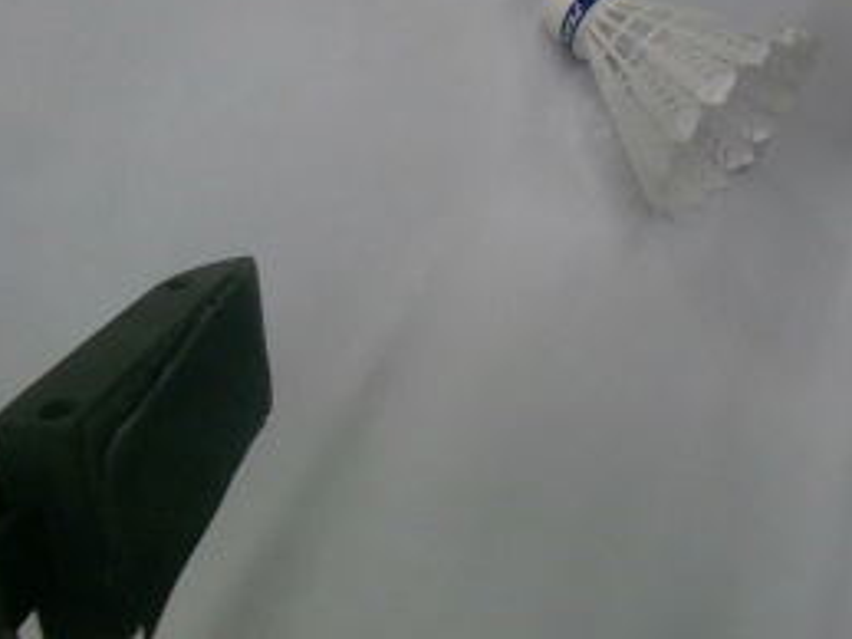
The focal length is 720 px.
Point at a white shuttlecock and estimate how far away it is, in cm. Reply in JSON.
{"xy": [699, 80], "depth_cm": 18.0}
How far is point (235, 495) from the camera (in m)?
0.157
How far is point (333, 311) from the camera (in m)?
0.180
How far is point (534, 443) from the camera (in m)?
0.182
